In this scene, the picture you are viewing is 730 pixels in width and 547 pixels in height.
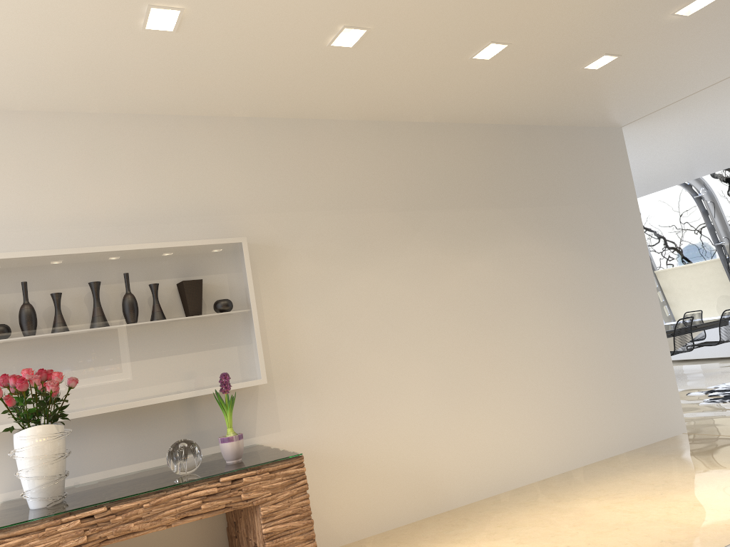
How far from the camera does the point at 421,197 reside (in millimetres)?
4848

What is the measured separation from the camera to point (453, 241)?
16.1 ft

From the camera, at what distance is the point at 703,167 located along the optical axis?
8703 mm

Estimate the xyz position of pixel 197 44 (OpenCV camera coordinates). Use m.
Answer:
(-0.86, -1.17, 3.24)

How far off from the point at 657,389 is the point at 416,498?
2.66m

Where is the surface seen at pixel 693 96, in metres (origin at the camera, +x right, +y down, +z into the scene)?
(2.84, -1.53, 5.46)

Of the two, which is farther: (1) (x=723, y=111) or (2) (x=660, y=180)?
(2) (x=660, y=180)

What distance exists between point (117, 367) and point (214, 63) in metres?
1.76

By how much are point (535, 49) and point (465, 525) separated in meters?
3.07

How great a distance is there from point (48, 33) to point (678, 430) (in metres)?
5.70

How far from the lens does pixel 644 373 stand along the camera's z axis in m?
5.63

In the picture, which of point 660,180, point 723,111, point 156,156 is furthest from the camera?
point 660,180

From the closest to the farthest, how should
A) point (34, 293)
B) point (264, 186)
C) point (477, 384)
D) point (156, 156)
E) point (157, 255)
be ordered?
point (34, 293)
point (157, 255)
point (156, 156)
point (264, 186)
point (477, 384)

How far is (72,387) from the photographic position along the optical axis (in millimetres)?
3176

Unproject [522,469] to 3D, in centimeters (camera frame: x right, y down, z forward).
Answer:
(120, 150, 484)

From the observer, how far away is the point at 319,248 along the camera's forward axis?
438cm

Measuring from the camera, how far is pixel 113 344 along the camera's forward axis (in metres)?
3.51

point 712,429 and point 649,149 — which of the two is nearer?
point 712,429

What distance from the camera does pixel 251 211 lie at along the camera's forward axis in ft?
13.8

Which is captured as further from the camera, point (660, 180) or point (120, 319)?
point (660, 180)

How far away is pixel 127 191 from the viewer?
12.6ft

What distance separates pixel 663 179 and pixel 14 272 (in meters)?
8.60

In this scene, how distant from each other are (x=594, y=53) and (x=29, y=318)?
3.80m
